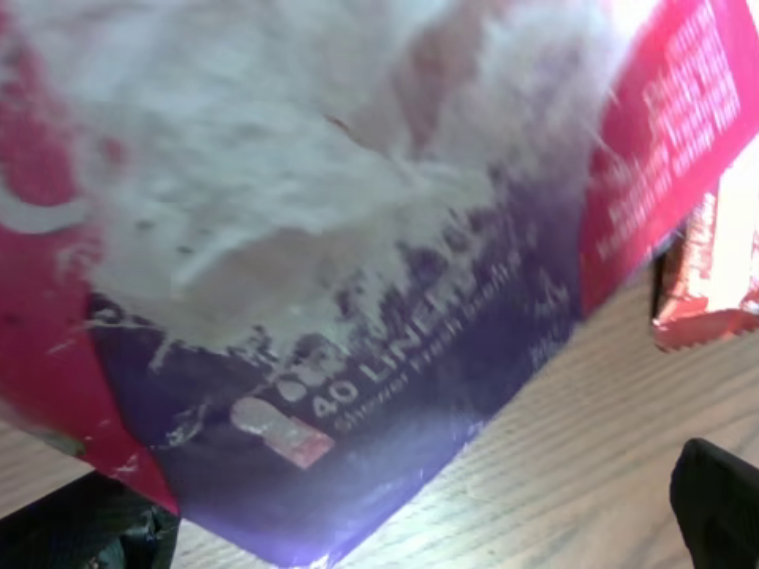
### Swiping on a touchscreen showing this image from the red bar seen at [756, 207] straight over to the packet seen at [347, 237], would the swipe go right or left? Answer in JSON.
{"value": "left"}

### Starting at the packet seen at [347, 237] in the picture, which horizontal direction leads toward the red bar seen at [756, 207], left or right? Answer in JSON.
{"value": "right"}

